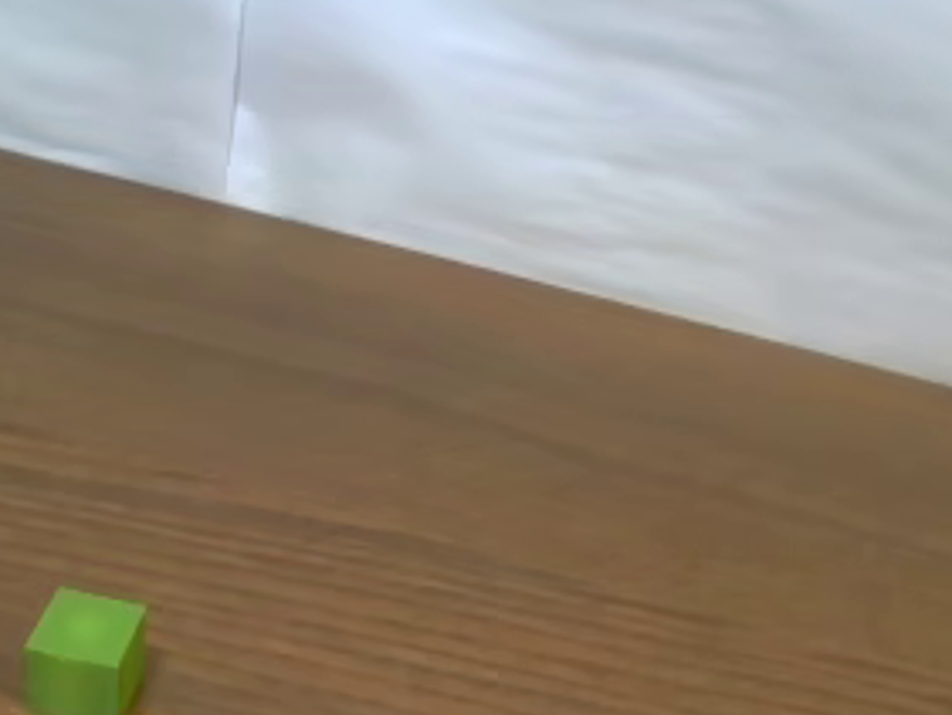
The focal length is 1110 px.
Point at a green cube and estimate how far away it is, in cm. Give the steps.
Pixel: (93, 635)
Endpoints: (27, 648), (143, 672)
Span in the image = sqrt((143 - 27)**2 + (672 - 648)**2) = 118 px
True span ~ 3.2 cm
Distance from the camera = focal length * true span / span in the image = 1110 * 3.2 / 118 = 30.1 cm
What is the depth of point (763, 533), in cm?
45.2
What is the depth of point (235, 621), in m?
0.359
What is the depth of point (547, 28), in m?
0.555
